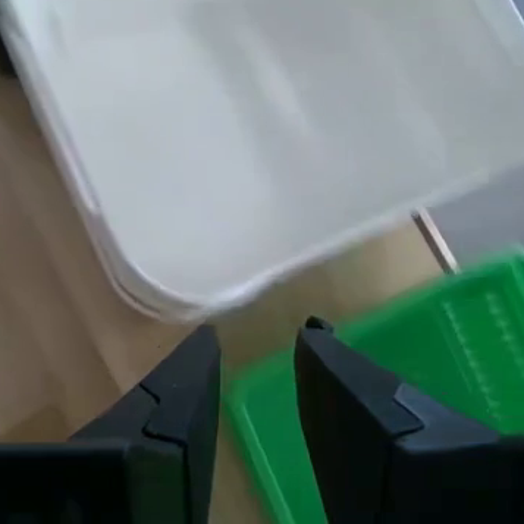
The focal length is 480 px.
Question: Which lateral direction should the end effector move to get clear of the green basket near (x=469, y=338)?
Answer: left

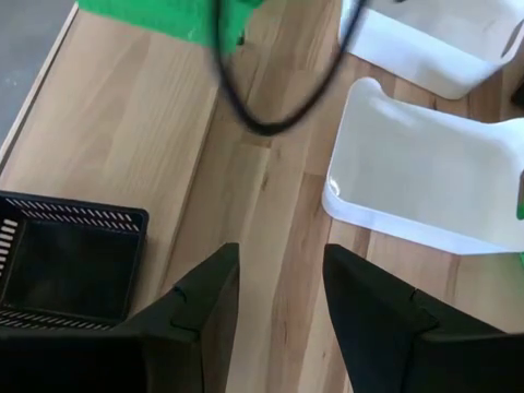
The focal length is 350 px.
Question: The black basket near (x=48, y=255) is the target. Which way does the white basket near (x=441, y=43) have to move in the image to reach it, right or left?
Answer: left

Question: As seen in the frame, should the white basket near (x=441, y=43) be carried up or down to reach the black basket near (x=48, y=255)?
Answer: down

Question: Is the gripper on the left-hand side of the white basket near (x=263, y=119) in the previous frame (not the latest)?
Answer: yes

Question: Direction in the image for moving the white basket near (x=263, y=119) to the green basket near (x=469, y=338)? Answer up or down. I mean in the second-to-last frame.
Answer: down

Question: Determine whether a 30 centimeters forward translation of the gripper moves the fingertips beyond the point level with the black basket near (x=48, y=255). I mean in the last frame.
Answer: yes

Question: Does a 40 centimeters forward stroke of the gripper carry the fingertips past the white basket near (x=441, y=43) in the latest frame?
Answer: yes

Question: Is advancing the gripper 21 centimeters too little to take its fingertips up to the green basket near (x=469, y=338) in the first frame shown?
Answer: no

